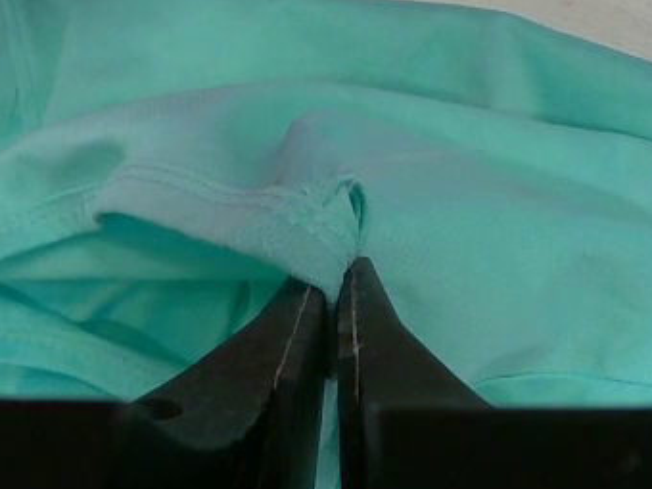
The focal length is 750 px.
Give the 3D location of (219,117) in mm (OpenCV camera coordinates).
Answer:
(-31, -37, 219)

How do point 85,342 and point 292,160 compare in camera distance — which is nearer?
point 292,160

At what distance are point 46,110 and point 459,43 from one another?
15.5 cm

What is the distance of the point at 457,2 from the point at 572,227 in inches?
4.20

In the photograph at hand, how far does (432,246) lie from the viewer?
0.718 feet

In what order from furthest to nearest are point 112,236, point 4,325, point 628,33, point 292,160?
point 628,33, point 4,325, point 112,236, point 292,160

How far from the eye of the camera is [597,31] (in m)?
0.28

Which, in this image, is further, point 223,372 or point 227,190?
point 227,190

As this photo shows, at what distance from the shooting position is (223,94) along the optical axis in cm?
22.9

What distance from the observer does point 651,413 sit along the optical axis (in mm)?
34

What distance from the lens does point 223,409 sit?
0.252ft

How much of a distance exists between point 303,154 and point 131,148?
4.8 cm

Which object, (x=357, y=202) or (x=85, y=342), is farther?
(x=85, y=342)

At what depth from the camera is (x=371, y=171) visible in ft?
0.72

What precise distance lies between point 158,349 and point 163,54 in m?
0.11

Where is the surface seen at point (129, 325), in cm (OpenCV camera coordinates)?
(-6.8, 2.8, 26.7)

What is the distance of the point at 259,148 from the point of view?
21.5cm

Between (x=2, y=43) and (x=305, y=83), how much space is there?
0.13 metres

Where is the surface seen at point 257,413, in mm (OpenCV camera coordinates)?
(-7, 17, 77)

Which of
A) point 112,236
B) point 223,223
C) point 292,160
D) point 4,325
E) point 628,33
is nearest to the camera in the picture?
point 223,223

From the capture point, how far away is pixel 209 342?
26.9 cm

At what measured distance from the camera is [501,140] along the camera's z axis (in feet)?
0.82

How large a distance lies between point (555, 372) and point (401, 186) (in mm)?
77
